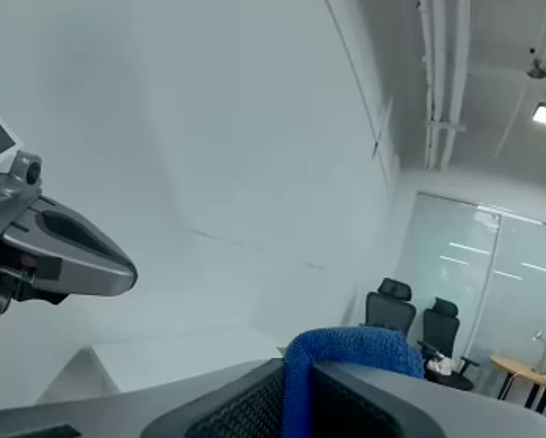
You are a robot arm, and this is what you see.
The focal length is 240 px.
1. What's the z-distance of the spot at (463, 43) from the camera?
40.7 in.
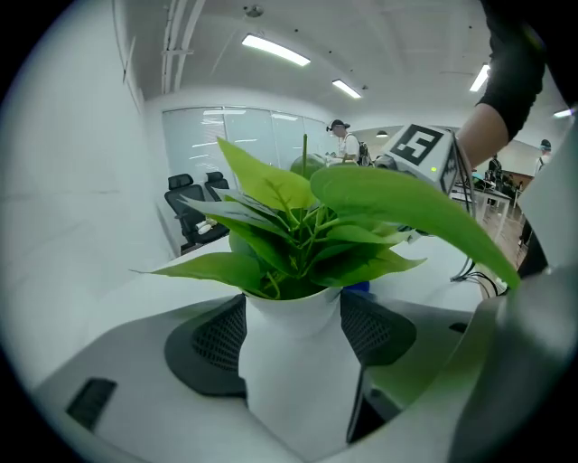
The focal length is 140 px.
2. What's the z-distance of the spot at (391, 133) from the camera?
127.2 in.
